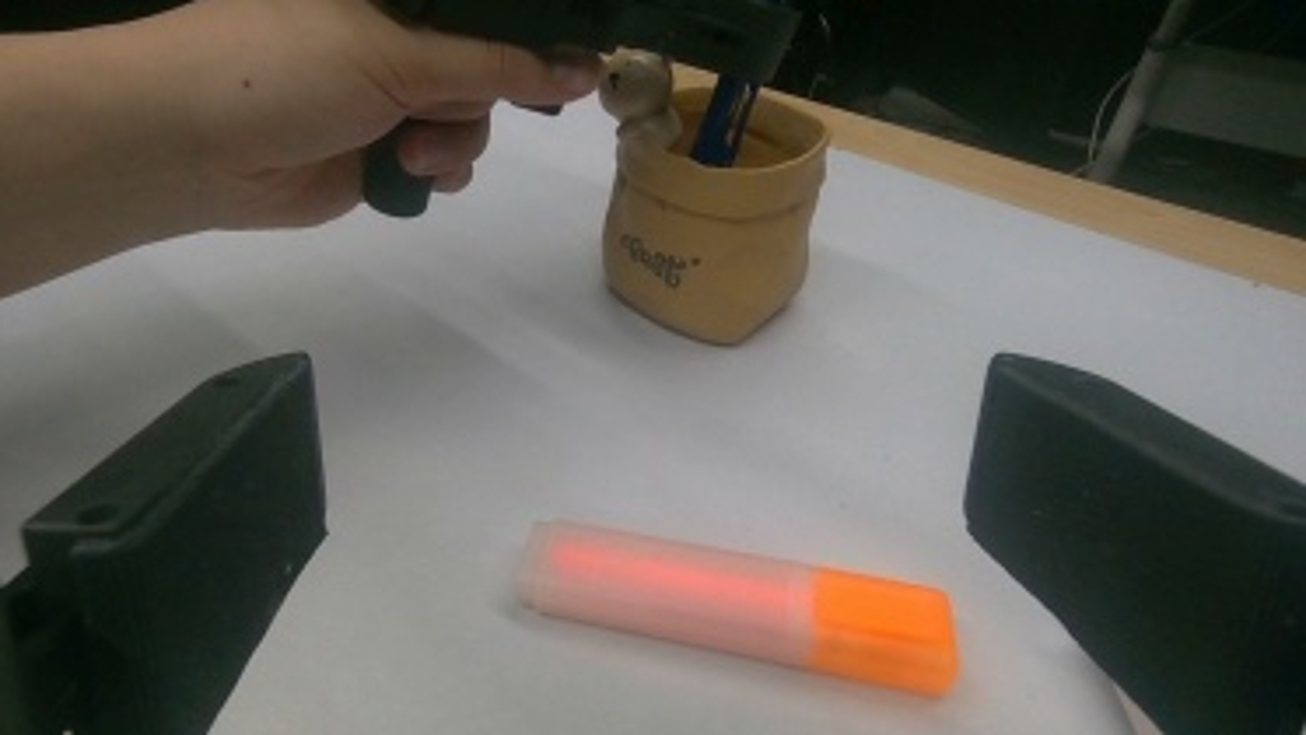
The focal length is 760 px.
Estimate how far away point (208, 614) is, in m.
0.069
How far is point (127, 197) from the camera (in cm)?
21.2
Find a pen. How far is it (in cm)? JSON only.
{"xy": [733, 106], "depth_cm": 26.3}
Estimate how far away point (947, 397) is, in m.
0.277
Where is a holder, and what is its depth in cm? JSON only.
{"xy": [712, 232], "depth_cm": 27.0}
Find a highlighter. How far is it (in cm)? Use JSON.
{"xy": [740, 607], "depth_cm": 19.8}
